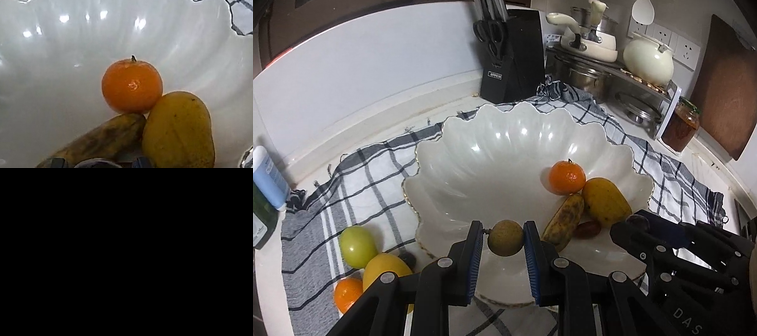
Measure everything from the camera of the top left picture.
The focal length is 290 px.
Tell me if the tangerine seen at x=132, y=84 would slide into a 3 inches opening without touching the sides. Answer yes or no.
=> Yes.
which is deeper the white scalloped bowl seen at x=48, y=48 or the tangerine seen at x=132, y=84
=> The white scalloped bowl.
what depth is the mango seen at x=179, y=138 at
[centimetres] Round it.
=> Around 17 centimetres.
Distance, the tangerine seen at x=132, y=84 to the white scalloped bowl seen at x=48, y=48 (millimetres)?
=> Around 126 millimetres.
